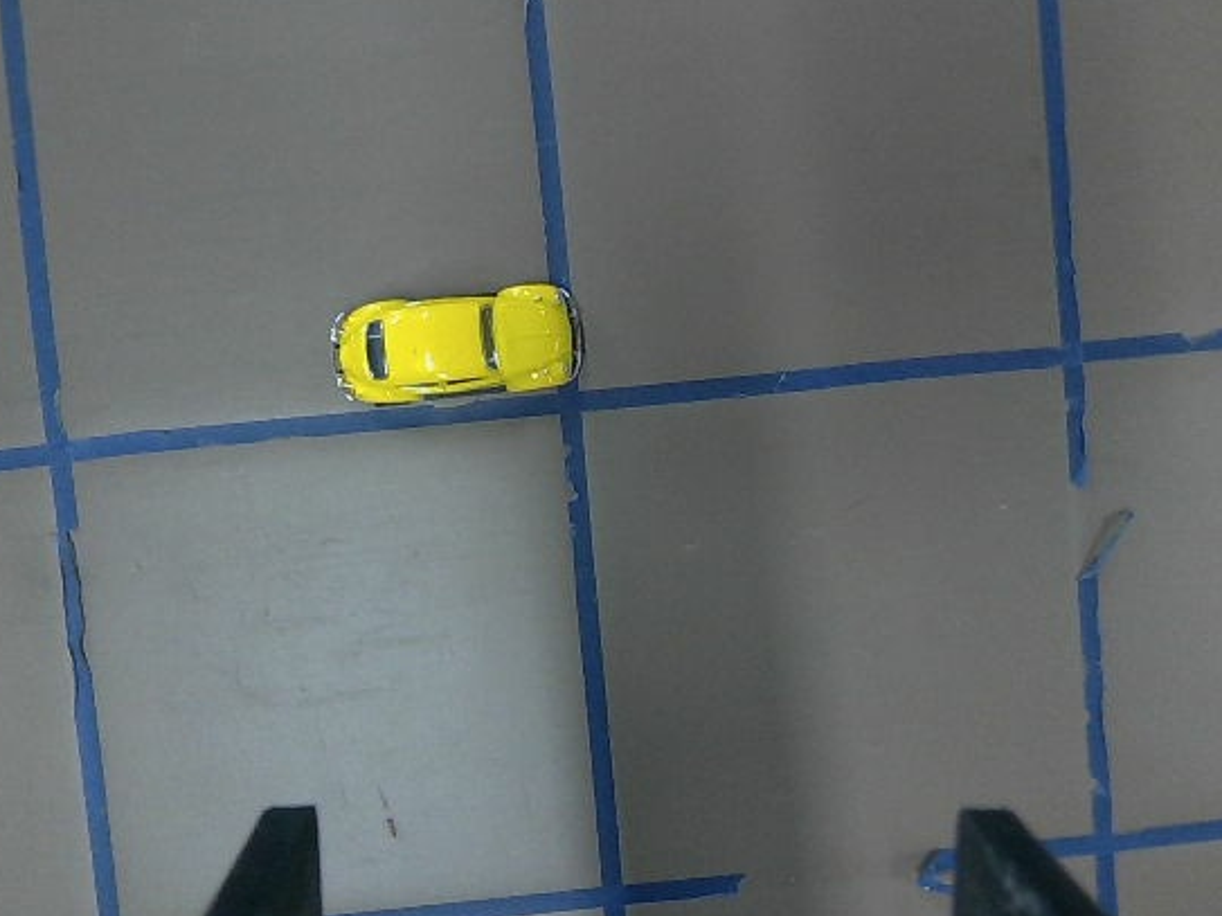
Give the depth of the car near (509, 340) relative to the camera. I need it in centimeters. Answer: 46.2 centimeters
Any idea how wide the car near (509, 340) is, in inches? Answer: 1.6 inches
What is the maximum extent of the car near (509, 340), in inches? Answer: 4.5 inches
